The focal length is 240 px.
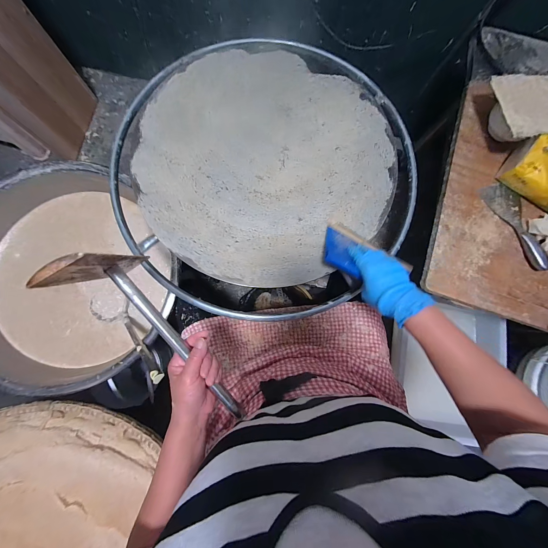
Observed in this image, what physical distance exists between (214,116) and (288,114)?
167 mm

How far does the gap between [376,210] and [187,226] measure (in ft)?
1.340

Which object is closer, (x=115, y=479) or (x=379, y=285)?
(x=379, y=285)

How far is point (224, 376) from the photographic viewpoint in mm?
509

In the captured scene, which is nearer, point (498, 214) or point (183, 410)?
point (183, 410)

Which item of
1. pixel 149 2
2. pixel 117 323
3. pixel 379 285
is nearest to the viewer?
pixel 379 285

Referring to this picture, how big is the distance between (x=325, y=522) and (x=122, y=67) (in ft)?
5.321

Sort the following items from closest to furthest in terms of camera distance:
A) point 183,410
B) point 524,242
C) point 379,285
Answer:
point 183,410 → point 379,285 → point 524,242

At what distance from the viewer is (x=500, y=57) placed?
0.667 m

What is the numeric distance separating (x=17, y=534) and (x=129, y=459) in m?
0.251

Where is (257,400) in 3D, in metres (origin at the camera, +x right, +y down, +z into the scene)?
(-0.027, 0.205, 0.395)

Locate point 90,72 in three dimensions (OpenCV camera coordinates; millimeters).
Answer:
(-824, -903, 1090)

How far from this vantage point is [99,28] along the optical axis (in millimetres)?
959

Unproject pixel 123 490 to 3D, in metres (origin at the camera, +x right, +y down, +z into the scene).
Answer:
(-0.338, 0.488, 0.547)

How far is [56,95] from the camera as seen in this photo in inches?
36.26

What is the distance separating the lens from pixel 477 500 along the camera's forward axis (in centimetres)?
18.2

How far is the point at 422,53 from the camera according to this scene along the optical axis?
830 millimetres

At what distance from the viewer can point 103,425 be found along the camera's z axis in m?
0.587

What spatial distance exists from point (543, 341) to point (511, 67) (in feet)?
2.611

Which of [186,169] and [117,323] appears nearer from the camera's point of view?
[186,169]

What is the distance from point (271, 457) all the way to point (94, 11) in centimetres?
148.5

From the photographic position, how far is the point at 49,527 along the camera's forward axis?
0.525m

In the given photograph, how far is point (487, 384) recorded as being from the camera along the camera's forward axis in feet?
1.023
